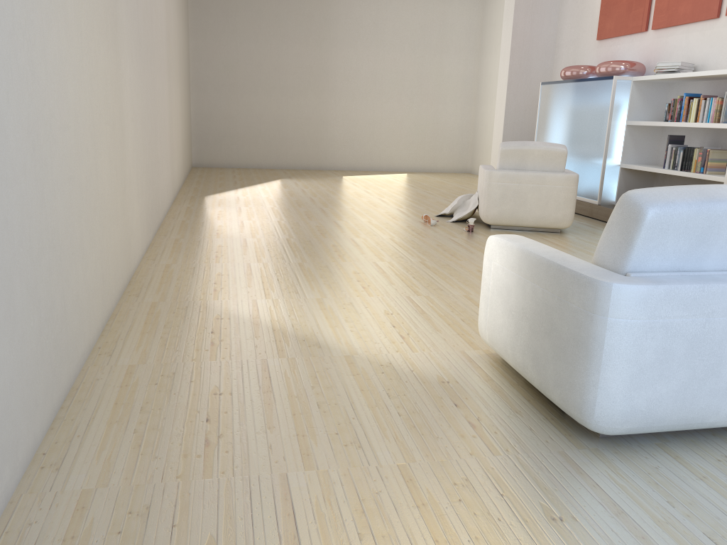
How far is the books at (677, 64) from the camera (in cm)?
650.1
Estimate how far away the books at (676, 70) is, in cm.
650.7
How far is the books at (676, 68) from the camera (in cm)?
650.9
